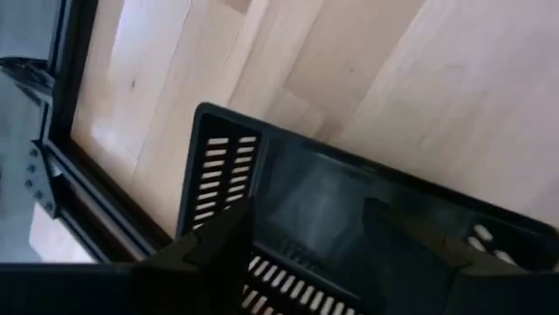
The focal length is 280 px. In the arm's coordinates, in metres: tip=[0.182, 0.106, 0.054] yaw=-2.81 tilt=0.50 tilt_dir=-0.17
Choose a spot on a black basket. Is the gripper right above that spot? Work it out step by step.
Black basket: at (309, 183)
Going straight down, the gripper lands at: (345, 181)
Error right in the image ≈ -0.023 m
Error up in the image ≈ -0.003 m
Image right, in the arm's axes = (cos(yaw), sin(yaw)) = (cos(-2.81), sin(-2.81)) = (-0.946, -0.326)
Image up, in the arm's axes = (-sin(yaw), cos(yaw)) = (0.326, -0.946)
Move = error right × image right + error up × image up = -0.023 × (-0.946, -0.326) + (-0.003) × (0.326, -0.946) = (0.021, 0.010) m
New position = tip + move = (0.182, 0.106) + (0.021, 0.010) = (0.203, 0.116) m
Length of the move = √(0.021² + 0.010²) = 0.023 m
Lined up (within 0.02 m)? 0.023 ≥ 0.02, so no
